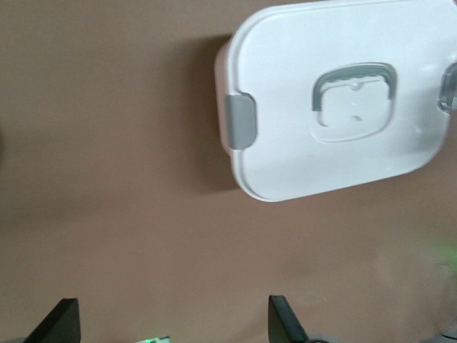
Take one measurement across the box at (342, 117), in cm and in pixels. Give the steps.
True span ≈ 24.0 cm
Edge pixels: (332, 0), (349, 186)
Span in the image = √((349 - 332)² + (186 - 0)²) = 187 px
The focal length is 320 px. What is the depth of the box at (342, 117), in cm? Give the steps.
Depth = focal length × true span / span in the image = 320 × 24.0 / 187 = 41.1 cm
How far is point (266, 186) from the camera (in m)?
0.421
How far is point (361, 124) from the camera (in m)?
0.426
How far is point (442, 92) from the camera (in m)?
0.443
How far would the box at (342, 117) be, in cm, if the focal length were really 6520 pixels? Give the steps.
Depth = focal length × true span / span in the image = 6520 × 24.0 / 187 = 836.8 cm
